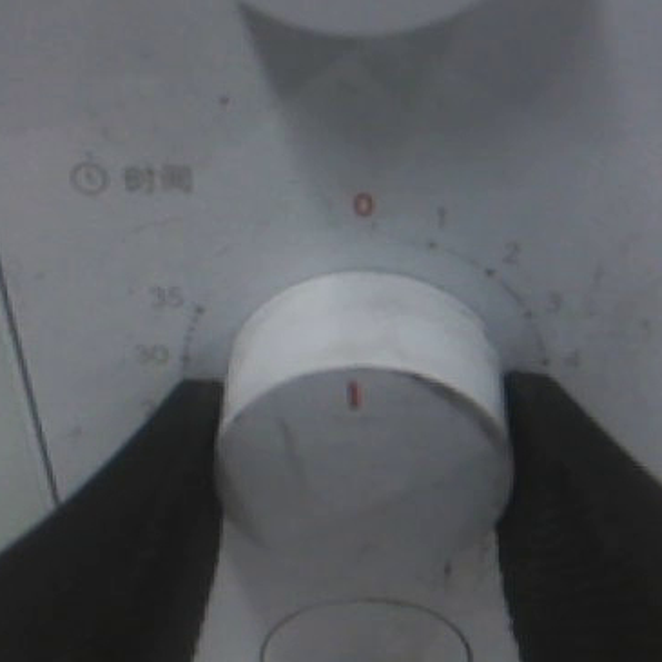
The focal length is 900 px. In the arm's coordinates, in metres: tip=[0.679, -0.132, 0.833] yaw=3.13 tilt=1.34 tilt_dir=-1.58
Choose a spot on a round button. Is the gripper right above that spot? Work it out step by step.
Round button: at (367, 652)
Where the gripper would land: (359, 446)
Gap right in the picture ≈ 0.003 m
Gap up in the picture ≈ 0.003 m
Picture right, in the arm's axes = (cos(yaw), sin(yaw)) = (cos(3.13), sin(3.13)) = (-1.000, 0.012)
Picture up, in the arm's axes = (-sin(yaw), cos(yaw)) = (-0.012, -1.000)
Move = gap right × picture right + gap up × picture up = 0.003 × (-1.000, 0.012) + 0.003 × (-0.012, -1.000) = (-0.003, -0.003) m
Target = tip + move = (0.679, -0.132) + (-0.003, -0.003) = (0.676, -0.135) m
Distance to move = √((-0.003)² + (-0.003)²) = 0.004 m
Lined up (within 0.02 m)? 0.004 < 0.02, so yes
